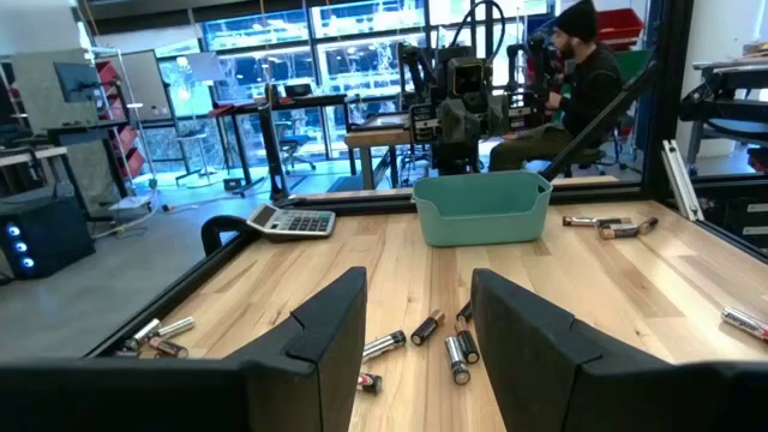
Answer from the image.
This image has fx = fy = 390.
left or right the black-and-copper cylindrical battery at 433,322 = right
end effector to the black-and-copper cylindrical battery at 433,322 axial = 243 millimeters
